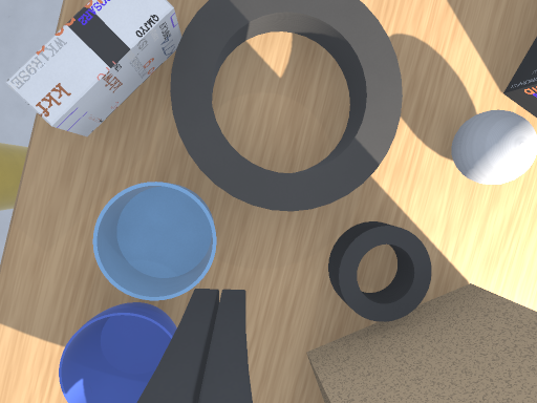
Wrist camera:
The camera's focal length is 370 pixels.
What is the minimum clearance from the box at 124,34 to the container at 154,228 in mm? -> 35
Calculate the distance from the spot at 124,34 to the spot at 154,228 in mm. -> 93
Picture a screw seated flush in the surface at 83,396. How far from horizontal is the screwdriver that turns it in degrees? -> 6
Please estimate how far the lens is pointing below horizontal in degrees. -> 82
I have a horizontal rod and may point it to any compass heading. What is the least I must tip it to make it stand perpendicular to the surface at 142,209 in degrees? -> 90
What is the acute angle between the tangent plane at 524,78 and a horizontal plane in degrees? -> 90
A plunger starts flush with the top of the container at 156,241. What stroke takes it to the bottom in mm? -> 28
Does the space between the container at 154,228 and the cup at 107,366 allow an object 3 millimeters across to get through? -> yes
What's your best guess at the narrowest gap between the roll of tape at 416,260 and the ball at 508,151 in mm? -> 43
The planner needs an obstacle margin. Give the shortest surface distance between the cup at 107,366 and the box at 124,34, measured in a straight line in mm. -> 82
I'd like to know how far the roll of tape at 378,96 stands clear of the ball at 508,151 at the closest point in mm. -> 37
